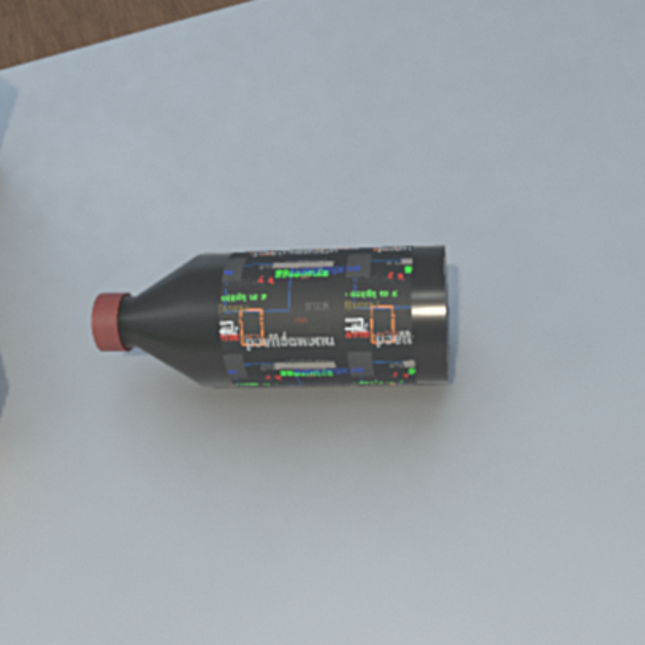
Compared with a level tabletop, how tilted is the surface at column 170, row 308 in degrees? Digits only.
43

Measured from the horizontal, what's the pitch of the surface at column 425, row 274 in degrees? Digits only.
11

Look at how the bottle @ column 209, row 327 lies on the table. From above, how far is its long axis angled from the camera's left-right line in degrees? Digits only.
5

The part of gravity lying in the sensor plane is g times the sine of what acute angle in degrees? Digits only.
44

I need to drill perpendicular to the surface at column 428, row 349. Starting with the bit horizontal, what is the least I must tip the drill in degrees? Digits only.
18

